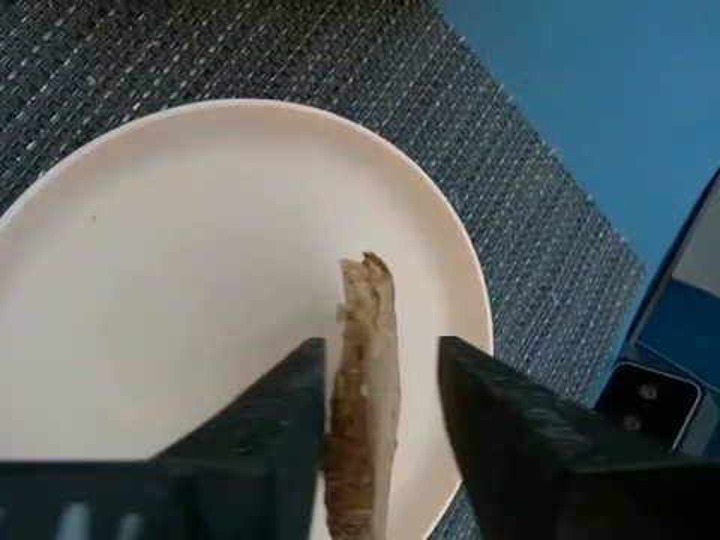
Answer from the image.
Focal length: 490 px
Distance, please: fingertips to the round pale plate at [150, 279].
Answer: 3.2 in
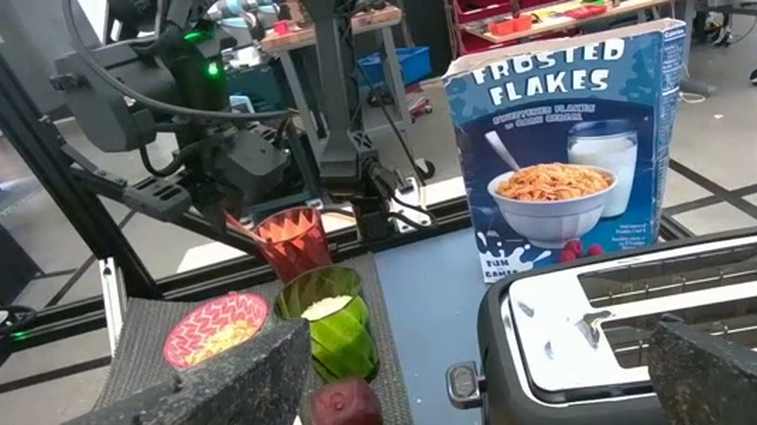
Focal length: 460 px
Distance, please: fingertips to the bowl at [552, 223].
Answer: 15.8 in
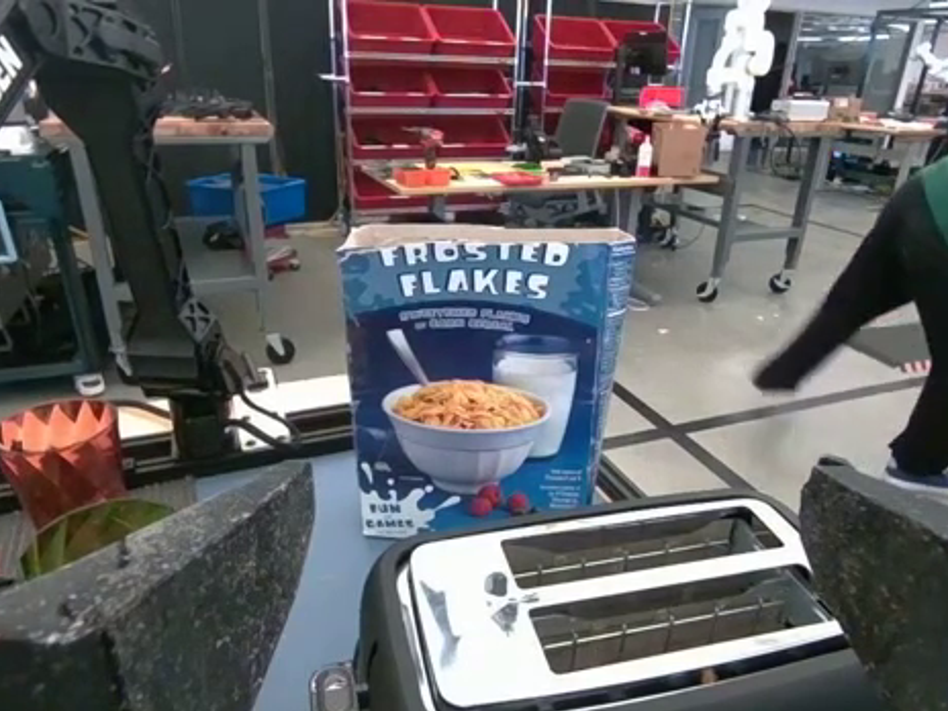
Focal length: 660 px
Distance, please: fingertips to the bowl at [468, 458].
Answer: 16.5 in
